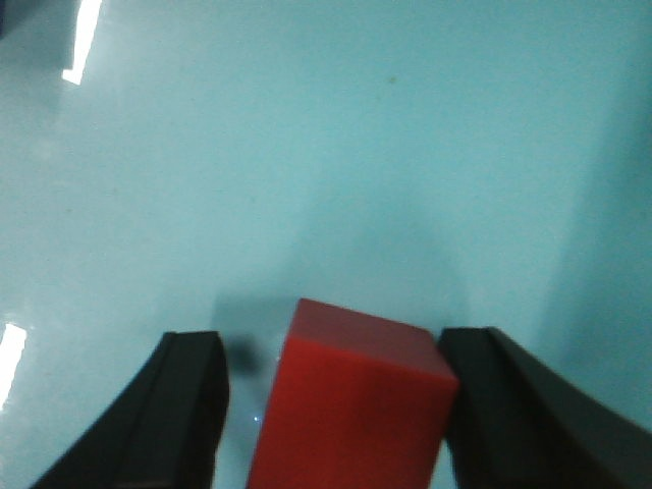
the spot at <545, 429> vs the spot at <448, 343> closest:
the spot at <545, 429>
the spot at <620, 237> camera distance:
135 millimetres
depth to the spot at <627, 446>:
69 millimetres
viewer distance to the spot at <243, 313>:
141 millimetres
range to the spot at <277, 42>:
134 millimetres
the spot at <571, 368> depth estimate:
140 millimetres
